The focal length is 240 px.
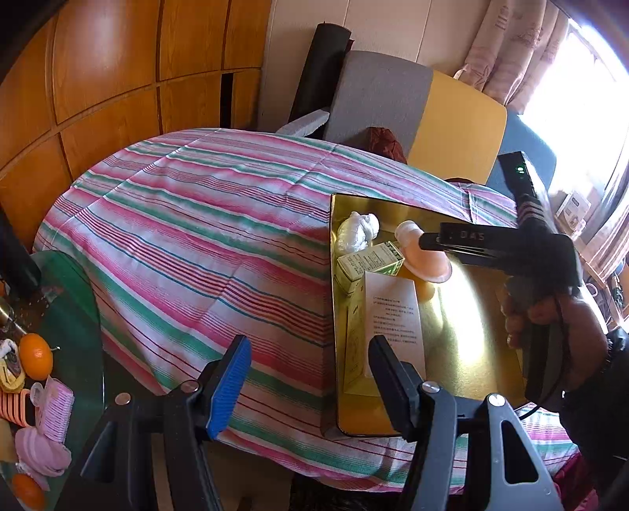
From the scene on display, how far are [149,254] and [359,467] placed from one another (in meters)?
0.32

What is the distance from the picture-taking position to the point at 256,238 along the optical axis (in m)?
0.30

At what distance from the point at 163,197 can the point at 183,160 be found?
0.15 metres

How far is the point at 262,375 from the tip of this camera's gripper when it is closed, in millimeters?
88

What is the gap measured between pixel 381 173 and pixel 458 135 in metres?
0.66

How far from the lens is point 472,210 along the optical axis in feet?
1.49

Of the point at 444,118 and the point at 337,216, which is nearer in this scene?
the point at 337,216

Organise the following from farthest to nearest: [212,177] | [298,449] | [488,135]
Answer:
[488,135] → [212,177] → [298,449]

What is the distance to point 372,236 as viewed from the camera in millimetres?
280

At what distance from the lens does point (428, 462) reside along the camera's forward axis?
42 mm

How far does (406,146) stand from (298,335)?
973 mm

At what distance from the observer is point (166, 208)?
31.3cm

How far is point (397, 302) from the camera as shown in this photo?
0.19 metres

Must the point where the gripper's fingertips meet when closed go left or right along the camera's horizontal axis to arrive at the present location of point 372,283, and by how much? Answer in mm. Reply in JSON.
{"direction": "right", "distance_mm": 54}

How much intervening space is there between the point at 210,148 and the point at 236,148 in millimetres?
65

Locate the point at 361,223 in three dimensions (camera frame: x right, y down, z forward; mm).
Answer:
(62, -58, 273)

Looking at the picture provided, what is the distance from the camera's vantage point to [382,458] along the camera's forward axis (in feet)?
0.51

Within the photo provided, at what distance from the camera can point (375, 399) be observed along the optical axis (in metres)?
0.18

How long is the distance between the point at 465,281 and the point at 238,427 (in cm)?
34.0

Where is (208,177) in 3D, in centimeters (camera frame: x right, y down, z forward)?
(-17.9, -17.3, 38.0)

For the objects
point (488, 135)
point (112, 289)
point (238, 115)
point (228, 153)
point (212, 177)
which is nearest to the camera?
point (112, 289)

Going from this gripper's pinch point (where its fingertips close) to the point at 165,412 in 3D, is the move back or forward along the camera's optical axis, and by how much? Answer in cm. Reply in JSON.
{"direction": "back", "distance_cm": 7.3}

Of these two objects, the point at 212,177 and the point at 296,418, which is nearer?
the point at 296,418

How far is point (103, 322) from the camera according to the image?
0.629 ft

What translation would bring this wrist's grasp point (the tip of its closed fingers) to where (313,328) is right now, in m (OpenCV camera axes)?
(0.005, 0.018, 0.097)

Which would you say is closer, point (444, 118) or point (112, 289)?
point (112, 289)

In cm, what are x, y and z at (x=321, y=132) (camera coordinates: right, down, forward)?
(5.6, -63.2, 94.4)
